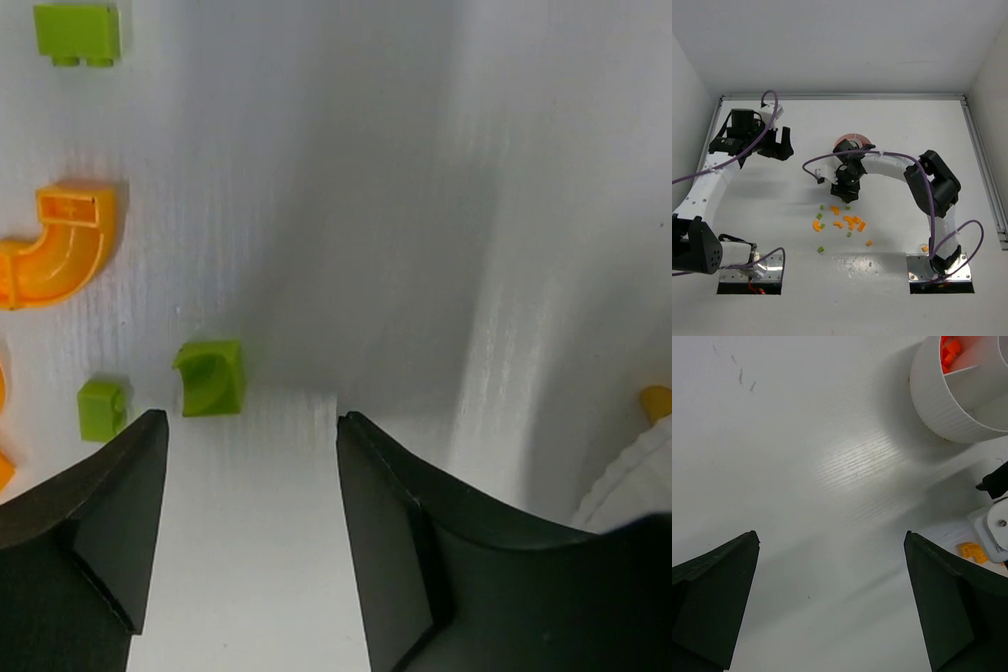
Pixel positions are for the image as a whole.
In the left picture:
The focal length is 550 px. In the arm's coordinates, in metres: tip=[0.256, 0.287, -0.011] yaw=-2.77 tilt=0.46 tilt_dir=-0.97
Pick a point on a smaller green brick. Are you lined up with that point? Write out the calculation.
Smaller green brick: at (101, 407)
Where the gripper would land: (252, 411)
Error right in the picture ~ -0.042 m
Error up in the picture ~ 0.001 m
Picture right, in the arm's axes = (cos(yaw), sin(yaw)) = (cos(-2.77), sin(-2.77)) = (-0.932, -0.363)
Picture up, in the arm's axes = (-sin(yaw), cos(yaw)) = (0.363, -0.932)
Move = error right * picture right + error up * picture up = -0.042 * (-0.932, -0.363) + 0.001 * (0.363, -0.932) = (0.040, 0.014) m
Goal = tip + move = (0.256, 0.287) + (0.040, 0.014) = (0.296, 0.301) m
Distance to move = sqrt(0.040**2 + 0.014**2) = 0.042 m
Lined up (within 0.02 m)? 0.042 >= 0.02, so no
